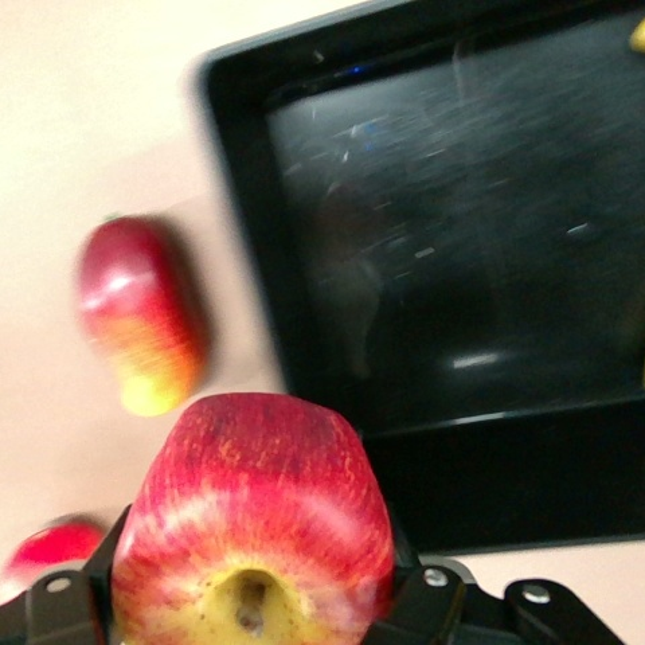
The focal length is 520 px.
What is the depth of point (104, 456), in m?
0.39
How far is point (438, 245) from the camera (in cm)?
29.3
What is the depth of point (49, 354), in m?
0.36
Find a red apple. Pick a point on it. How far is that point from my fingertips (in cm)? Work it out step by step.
Where the fingertips would meet: pixel (261, 525), depth ≈ 16.4 cm
Red apple: pixel (255, 540), depth ≈ 10.6 cm
Forward = object depth - fingertip depth = 10.6 - 16.4 = -5.8 cm
Right of the fingertips ≈ 0.2 cm
Down from the fingertips ≈ -1.9 cm
Total distance = √(forward² + right² + down²) = √((-5.8)² + 0.2² + (-1.9)²) = 6.1 cm
